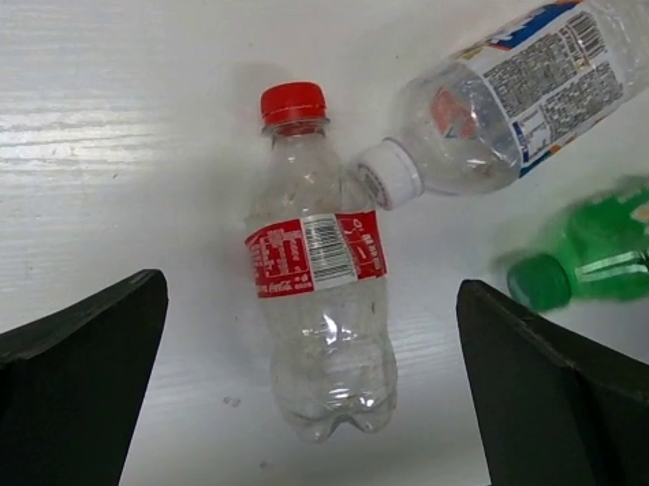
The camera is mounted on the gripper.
Should the operator aim the camera further right or left to push the green bottle @ [629, 243] out of the frame sooner? Answer in JSON.
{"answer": "left"}

Is the white cap @ [387, 167]'s pixel column index in the image lower than the green bottle @ [629, 243]'s? Answer in JSON.
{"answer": "yes"}

